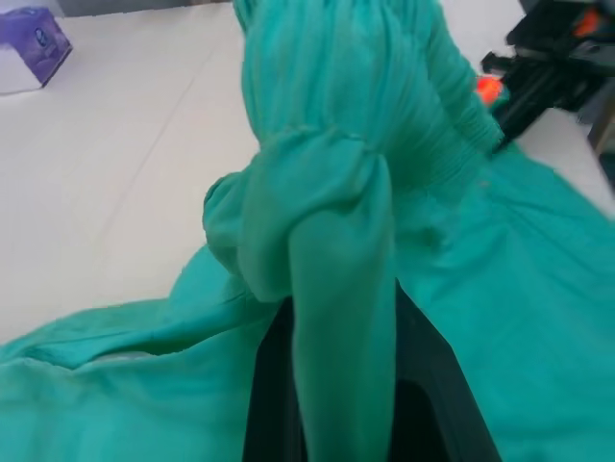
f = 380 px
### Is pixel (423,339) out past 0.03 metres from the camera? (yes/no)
Yes.

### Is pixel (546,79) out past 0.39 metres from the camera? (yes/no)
No.

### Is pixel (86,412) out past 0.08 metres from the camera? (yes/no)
Yes.

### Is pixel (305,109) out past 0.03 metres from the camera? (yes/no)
Yes.

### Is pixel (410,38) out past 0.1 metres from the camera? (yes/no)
No.

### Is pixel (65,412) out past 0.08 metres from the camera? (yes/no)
Yes.

